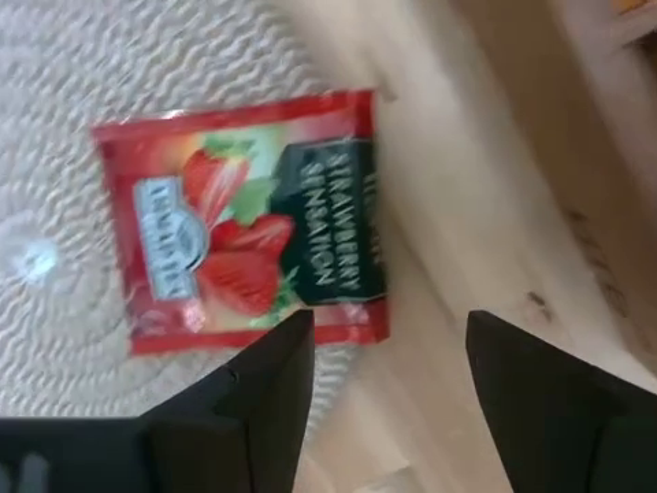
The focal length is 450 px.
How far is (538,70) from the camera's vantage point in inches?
3.52

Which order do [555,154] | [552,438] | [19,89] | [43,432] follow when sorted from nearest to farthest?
[43,432] < [552,438] < [555,154] < [19,89]

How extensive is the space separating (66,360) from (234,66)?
10.3 cm

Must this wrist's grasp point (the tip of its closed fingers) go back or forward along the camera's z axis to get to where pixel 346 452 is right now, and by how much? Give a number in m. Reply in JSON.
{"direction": "forward", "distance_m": 0.032}

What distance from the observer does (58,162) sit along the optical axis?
129 mm

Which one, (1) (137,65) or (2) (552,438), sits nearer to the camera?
(2) (552,438)

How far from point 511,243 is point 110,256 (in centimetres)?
11.5

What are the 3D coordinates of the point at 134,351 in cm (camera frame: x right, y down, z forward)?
(-5.6, 3.0, 13.0)

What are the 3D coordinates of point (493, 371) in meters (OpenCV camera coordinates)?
(0.034, 0.026, 0.088)

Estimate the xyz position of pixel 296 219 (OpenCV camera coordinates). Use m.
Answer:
(-0.008, -0.007, 0.115)

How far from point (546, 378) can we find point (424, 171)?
67 millimetres

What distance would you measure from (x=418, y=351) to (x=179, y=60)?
104 mm

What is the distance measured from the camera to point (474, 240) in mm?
122

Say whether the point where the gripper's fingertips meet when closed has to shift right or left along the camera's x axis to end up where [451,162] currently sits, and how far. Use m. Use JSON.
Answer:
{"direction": "right", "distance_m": 0.018}

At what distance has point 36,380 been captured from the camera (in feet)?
0.472

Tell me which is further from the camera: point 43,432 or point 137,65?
point 137,65

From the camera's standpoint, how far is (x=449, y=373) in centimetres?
13.0

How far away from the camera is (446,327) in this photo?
0.128m

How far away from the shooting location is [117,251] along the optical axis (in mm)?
127

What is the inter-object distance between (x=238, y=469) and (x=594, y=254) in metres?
0.101

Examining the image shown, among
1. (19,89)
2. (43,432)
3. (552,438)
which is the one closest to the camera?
(43,432)

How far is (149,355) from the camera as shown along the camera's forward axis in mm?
136

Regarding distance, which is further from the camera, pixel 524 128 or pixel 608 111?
pixel 524 128

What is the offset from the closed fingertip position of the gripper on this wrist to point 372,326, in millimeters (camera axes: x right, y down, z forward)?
(-4, 2, 10)

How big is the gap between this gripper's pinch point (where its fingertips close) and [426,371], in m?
0.032

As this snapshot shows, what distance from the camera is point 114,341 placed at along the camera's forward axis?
0.137 meters

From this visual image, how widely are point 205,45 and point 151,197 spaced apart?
4.2 centimetres
